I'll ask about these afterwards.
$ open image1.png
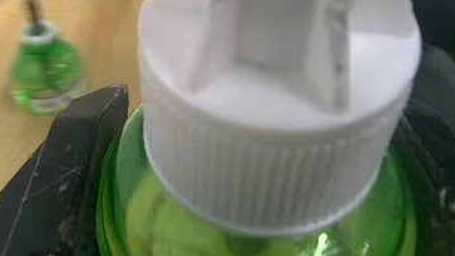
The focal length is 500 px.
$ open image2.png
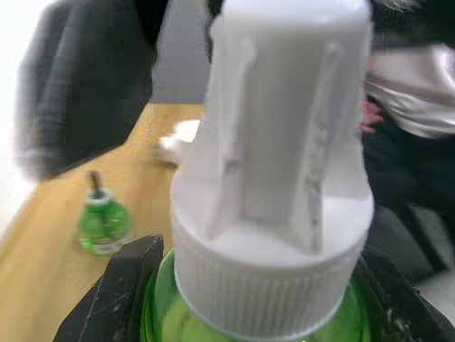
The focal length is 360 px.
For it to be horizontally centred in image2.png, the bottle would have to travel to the right.
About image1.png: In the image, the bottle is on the left.
